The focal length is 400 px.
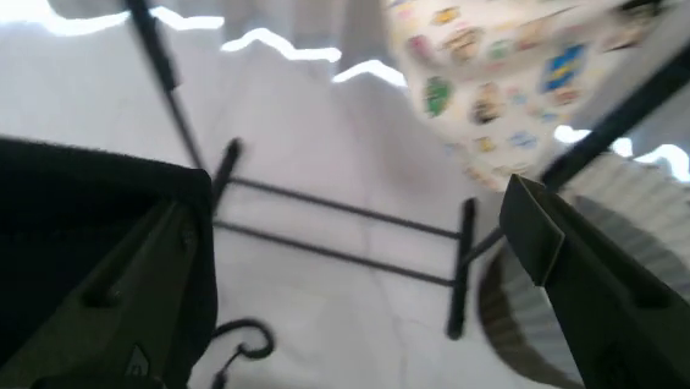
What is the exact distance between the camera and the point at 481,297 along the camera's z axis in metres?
1.047

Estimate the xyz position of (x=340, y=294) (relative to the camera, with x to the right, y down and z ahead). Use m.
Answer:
(-0.014, 0.263, 1.047)

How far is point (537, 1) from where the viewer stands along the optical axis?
354 mm

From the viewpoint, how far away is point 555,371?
0.895 meters

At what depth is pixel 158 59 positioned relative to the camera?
2.062ft

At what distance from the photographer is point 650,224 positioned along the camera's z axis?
0.858 metres

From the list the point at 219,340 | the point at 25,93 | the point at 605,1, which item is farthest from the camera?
the point at 25,93

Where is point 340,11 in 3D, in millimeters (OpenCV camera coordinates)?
(-16, -529, 1146)

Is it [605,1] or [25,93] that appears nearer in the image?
[605,1]

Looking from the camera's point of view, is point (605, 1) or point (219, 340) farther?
point (219, 340)

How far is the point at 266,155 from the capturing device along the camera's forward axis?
1.193 m

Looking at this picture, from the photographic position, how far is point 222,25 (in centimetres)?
126.6

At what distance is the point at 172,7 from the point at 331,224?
0.876m

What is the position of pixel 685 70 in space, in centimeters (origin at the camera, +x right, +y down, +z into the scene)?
(39.2, -14.3, 46.9)

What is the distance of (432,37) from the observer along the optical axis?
1.505ft

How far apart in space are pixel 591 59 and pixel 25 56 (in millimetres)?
1564

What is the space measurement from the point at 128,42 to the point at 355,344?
1197 mm

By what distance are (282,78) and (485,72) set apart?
979 millimetres

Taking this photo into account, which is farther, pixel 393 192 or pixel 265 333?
pixel 393 192

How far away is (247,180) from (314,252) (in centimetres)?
29.3

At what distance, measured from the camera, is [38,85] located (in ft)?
3.909

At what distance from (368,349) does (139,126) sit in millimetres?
929

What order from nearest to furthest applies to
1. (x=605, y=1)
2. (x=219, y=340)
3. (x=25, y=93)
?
(x=605, y=1)
(x=219, y=340)
(x=25, y=93)
